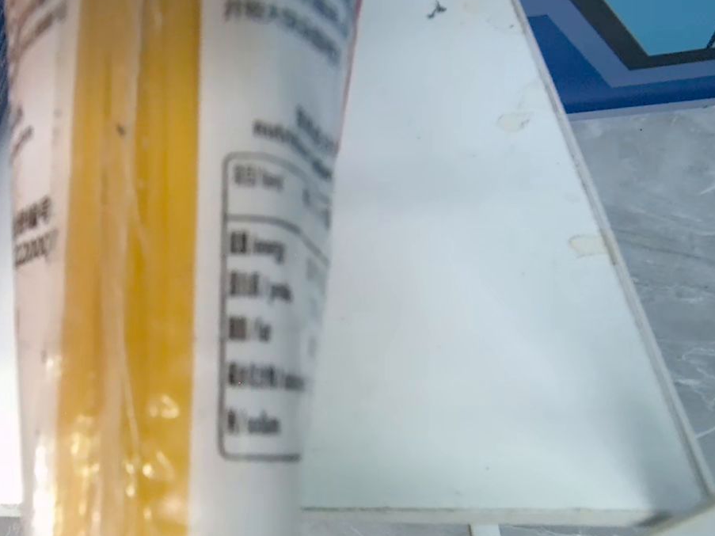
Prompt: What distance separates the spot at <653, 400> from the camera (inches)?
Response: Roughly 5.3 in.

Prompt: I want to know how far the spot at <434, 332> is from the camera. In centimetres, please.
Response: Roughly 14.4 cm.

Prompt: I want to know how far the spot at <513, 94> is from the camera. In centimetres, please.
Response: Roughly 19.0 cm.

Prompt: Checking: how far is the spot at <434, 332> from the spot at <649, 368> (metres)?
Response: Roughly 0.043 m.

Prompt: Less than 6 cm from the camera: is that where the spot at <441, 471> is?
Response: No.

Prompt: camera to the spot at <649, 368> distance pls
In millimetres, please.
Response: Roughly 140 mm.

